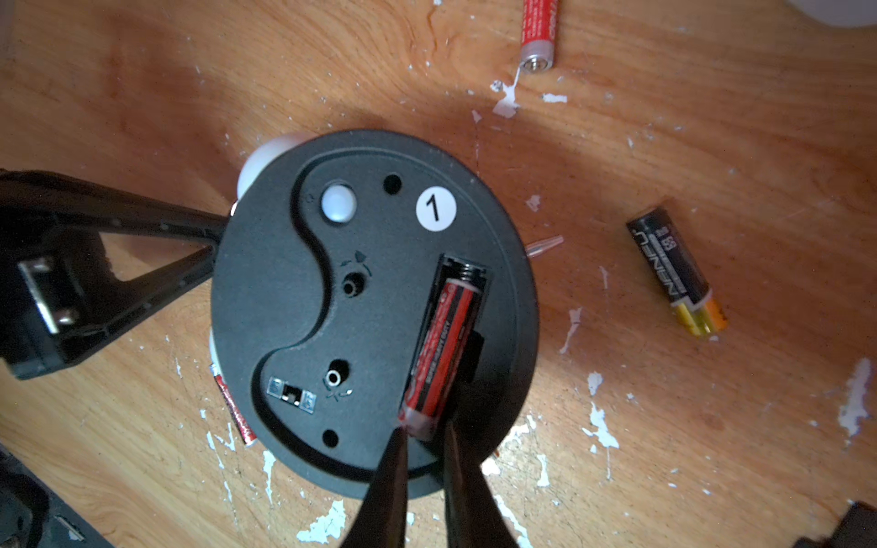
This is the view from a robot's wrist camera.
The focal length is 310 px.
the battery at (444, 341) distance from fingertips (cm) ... 2.9
